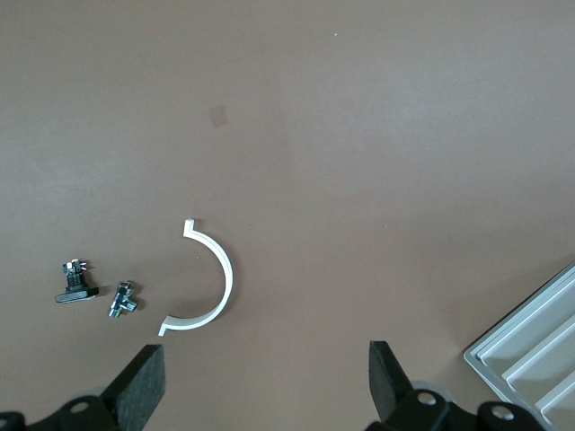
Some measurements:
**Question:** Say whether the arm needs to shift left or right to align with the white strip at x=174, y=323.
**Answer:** left

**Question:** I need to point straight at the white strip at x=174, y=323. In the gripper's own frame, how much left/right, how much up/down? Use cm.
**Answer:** left 17.6 and down 13.9

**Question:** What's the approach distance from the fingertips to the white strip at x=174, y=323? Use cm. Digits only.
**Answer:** 38.2

